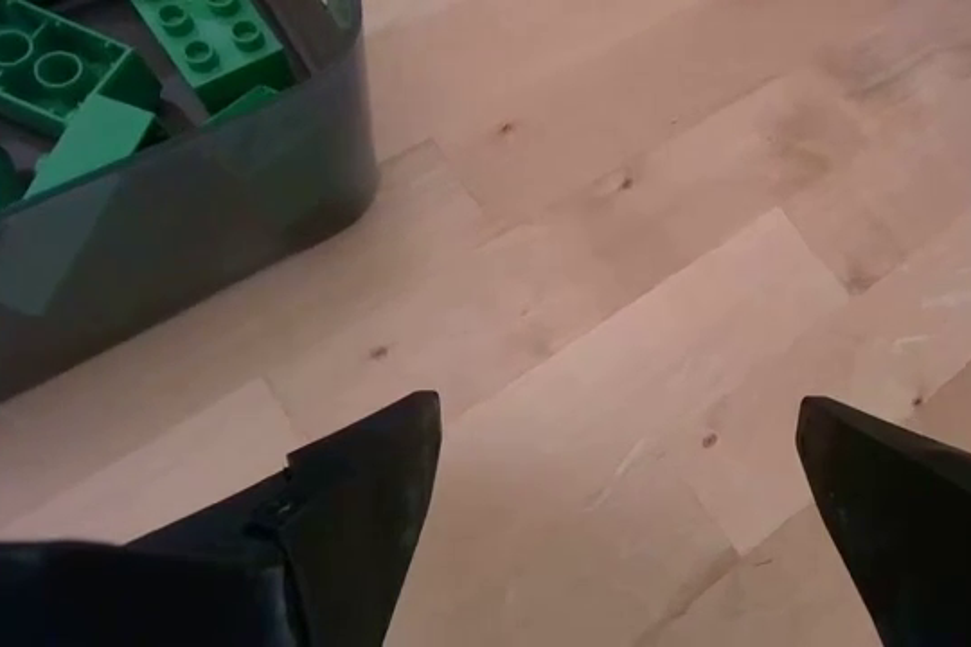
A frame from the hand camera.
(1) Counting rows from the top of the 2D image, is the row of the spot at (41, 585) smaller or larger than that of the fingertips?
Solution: The row number is larger for the spot at (41, 585).
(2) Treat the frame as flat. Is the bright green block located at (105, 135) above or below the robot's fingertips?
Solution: In the frame, the bright green block located at (105, 135) is above the robot's fingertips.
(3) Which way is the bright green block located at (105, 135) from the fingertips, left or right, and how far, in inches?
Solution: Maybe 5.8 in left.
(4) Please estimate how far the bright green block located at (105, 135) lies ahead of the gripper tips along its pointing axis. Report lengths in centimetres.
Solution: About 8.3 cm, forward only.
